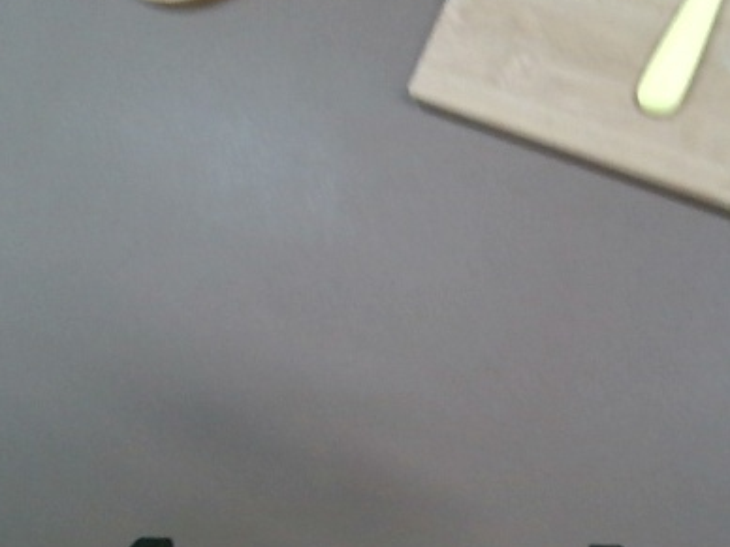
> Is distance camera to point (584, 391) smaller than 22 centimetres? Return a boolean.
false
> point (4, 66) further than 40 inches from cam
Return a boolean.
false
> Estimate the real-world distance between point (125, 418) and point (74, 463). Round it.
Estimated: 5 centimetres.
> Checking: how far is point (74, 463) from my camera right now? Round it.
47 centimetres.
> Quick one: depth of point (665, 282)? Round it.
Maybe 37 centimetres.
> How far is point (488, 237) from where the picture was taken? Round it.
I'd estimate 41 centimetres.
